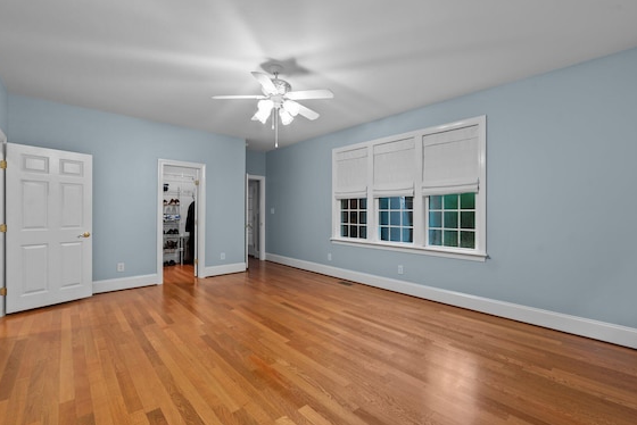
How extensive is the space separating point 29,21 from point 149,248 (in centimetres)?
344

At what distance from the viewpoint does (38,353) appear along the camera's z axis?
274 cm

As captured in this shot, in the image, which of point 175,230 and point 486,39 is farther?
point 175,230

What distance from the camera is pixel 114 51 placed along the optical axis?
3.05m

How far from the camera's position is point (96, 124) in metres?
4.78

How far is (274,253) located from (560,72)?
20.3 feet

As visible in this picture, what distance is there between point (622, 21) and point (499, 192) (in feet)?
5.90

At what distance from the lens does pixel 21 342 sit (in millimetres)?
2985

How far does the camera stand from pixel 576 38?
8.42 feet

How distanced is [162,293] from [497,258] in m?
4.77

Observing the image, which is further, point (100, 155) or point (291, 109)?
point (100, 155)

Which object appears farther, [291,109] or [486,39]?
[291,109]

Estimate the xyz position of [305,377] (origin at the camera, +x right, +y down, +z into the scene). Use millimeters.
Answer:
(-94, 1257, 2255)

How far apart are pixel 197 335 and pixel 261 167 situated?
206 inches

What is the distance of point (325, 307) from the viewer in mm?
3921

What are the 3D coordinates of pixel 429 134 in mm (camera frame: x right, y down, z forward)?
(1599, -1113, 4248)

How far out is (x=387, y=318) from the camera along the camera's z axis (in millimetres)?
3474

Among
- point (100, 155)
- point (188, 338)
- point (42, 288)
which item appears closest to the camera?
point (188, 338)

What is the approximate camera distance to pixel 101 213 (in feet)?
15.8

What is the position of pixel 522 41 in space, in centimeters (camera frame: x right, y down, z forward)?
(186, -155, 266)

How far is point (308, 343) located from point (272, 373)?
22.7 inches

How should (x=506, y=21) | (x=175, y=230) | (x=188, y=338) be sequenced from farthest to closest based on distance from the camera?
(x=175, y=230) > (x=188, y=338) > (x=506, y=21)

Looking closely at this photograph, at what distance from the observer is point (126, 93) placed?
13.5ft
